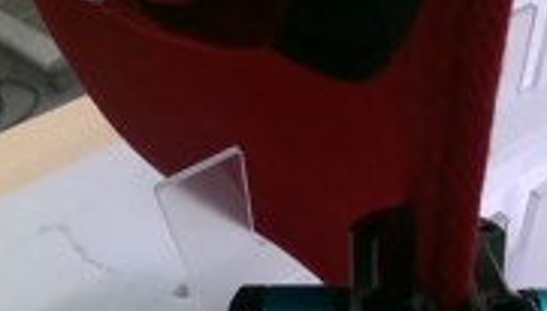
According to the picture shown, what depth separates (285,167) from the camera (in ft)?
0.519

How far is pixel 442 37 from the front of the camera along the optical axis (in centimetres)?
7.4

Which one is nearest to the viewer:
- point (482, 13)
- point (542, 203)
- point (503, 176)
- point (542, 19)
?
point (482, 13)

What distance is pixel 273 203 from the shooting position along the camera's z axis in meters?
0.178

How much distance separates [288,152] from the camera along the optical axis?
0.489ft

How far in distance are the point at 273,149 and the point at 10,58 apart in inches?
61.33

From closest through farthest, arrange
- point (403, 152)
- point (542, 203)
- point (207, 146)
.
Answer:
point (403, 152), point (542, 203), point (207, 146)

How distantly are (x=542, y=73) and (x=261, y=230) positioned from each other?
0.416 feet

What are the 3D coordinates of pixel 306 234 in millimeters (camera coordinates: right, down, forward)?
(9, 21, 173)

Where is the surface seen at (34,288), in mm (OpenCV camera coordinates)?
(-85, 48, 243)

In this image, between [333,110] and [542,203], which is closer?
[333,110]

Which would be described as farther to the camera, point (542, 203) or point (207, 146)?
point (207, 146)

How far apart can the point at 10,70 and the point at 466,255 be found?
1.588m

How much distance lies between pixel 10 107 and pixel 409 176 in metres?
1.466

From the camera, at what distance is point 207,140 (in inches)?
7.22

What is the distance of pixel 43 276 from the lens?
247 mm

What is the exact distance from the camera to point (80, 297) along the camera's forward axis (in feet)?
0.779

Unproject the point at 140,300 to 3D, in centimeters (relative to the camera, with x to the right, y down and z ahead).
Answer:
(-4.6, 5.1, 23.2)

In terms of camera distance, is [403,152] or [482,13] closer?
[482,13]

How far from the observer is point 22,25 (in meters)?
1.600

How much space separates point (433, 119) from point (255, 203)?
0.114m

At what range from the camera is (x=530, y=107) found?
0.253m

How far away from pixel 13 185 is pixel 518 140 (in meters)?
0.221
